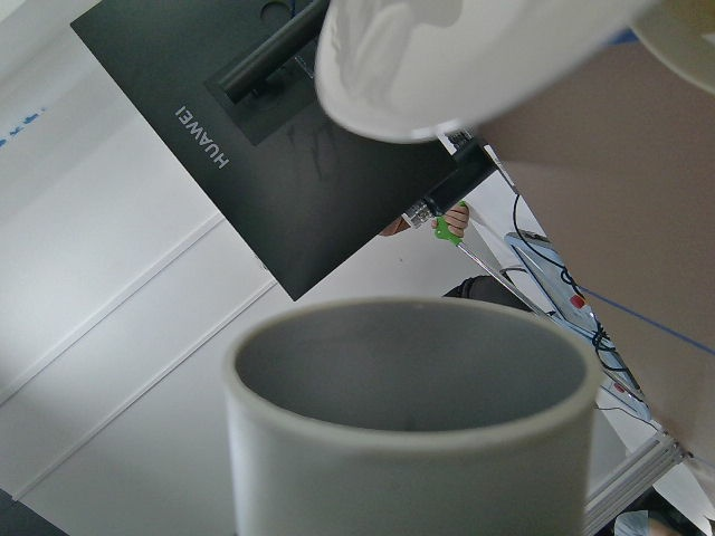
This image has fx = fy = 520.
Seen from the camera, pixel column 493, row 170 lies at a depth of eighty-nine centimetres.
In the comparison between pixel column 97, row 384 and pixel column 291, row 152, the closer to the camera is pixel column 291, row 152.
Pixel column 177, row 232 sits two hundred fifty centimetres from the camera.
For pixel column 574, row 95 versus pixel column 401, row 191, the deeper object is pixel column 401, row 191.
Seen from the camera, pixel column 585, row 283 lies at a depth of seventy-seven centimetres.
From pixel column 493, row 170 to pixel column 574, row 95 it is forty-three centimetres.
